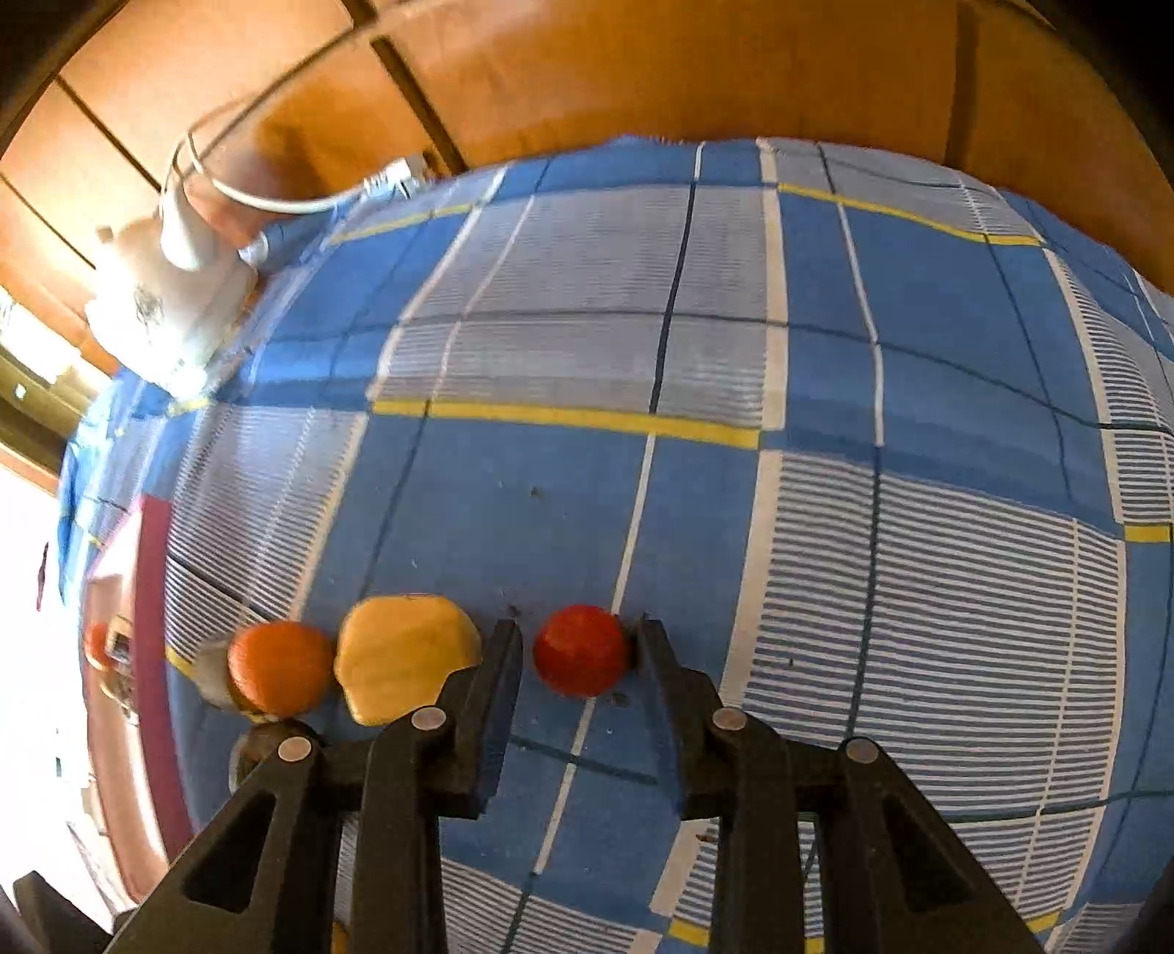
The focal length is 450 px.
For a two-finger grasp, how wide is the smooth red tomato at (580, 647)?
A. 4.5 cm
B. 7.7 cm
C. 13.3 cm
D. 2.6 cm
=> D
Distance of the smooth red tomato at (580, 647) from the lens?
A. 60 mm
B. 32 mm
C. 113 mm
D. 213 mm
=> C
